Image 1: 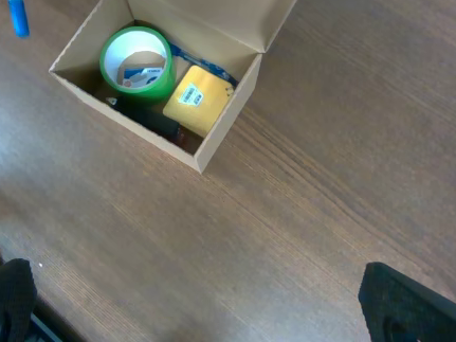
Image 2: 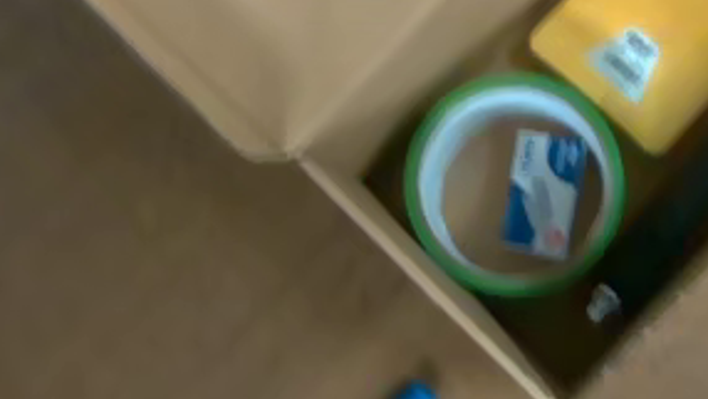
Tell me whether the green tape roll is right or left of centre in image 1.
Left
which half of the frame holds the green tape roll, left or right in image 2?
Right
